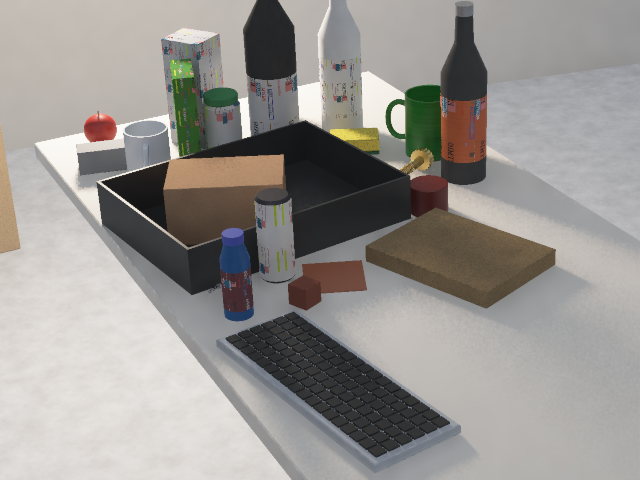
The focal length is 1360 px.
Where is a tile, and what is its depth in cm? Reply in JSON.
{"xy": [337, 276], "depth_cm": 200.8}
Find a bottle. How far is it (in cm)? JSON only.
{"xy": [463, 105], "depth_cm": 221.1}
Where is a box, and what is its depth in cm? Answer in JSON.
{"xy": [217, 194], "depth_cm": 207.9}
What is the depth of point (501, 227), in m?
2.131
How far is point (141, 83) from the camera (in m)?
4.661
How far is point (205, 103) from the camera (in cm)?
235.3
